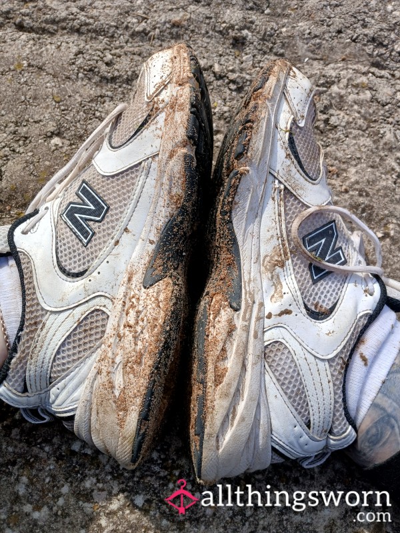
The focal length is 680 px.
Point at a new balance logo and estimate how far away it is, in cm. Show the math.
Pixel: (85, 212)
Edge pixels: (78, 238), (91, 187)
Size in pixels = √((91 - 78)² + (238 - 187)²) = 53 px
Physical size ≈ 3.5 cm
Distance = focal length × physical size / size in pixels = 680 × 3.5 / 53 = 44.9 cm
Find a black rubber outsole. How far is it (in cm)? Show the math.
Pixel: (225, 240)
Edge pixels: (195, 473), (261, 70)
Size in pixels = √((261 - 195)² + (473 - 70)²) = 408 px
Physical size ≈ 26.8 cm
Distance = focal length × physical size / size in pixels = 680 × 26.8 / 408 = 44.7 cm
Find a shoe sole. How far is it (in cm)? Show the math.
Pixel: (152, 284)
Edge pixels: (115, 458), (192, 51)
Size in pixels = √((192 - 115)² + (458 - 51)²) = 414 px
Physical size ≈ 26.4 cm
Distance = focal length × physical size / size in pixels = 680 × 26.4 / 414 = 43.4 cm
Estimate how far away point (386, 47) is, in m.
0.581
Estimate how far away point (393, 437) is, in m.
0.454
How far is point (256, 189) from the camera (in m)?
0.446
